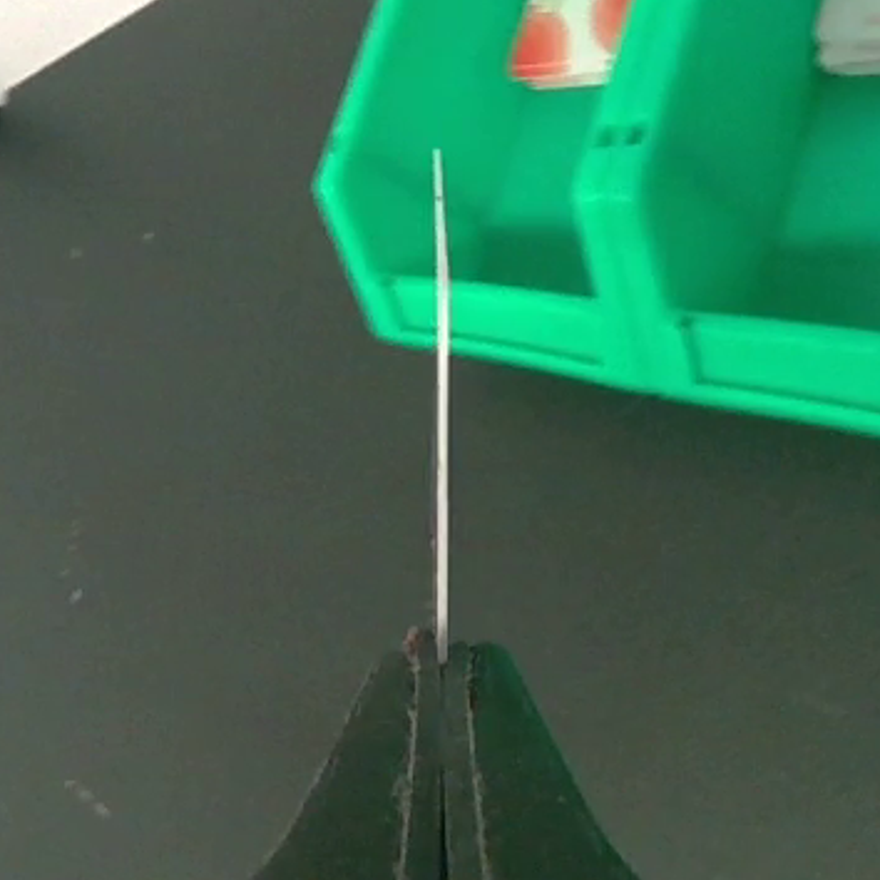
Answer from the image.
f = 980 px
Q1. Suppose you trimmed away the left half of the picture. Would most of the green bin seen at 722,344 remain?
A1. Yes

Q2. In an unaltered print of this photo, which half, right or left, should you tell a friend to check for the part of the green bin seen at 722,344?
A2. Right

